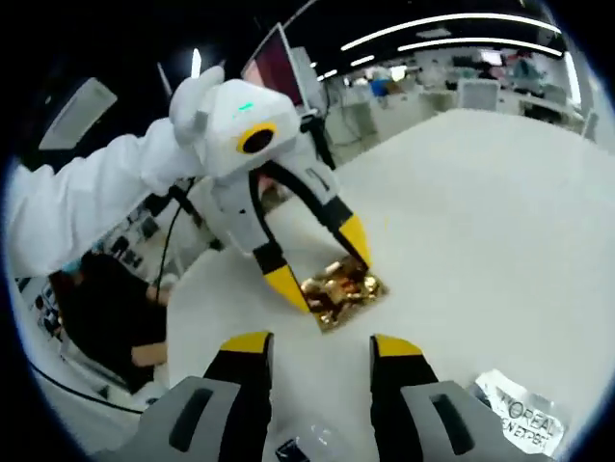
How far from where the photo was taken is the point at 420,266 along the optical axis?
155mm

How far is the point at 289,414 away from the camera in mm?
100

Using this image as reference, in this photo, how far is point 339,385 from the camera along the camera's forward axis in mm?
107

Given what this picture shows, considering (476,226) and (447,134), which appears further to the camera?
(447,134)

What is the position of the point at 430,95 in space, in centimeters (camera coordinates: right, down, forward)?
(140.0, -163.3, 167.5)

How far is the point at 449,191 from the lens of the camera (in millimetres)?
214

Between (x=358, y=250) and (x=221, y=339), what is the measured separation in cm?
16.9

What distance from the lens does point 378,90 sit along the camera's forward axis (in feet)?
7.24

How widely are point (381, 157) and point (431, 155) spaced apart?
0.351 feet

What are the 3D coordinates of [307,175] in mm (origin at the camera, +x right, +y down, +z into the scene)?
(-1, -48, 170)

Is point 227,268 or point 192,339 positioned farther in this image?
point 227,268

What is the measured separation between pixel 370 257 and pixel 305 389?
133mm

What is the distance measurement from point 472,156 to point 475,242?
22.7cm

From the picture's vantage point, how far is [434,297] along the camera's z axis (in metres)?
0.13

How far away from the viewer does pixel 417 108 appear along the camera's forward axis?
1.80 metres

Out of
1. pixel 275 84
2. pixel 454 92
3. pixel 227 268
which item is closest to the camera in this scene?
pixel 227 268

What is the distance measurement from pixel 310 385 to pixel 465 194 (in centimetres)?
26.3

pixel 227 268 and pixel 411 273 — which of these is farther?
pixel 227 268

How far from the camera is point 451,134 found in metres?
0.37

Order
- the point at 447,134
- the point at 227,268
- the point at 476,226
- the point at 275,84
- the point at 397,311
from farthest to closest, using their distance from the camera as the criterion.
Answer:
the point at 275,84
the point at 447,134
the point at 227,268
the point at 476,226
the point at 397,311

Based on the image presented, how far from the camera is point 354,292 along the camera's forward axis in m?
0.17

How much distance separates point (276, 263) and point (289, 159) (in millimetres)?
88

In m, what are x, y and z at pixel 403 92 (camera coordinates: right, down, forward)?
(1.199, -1.830, 1.980)
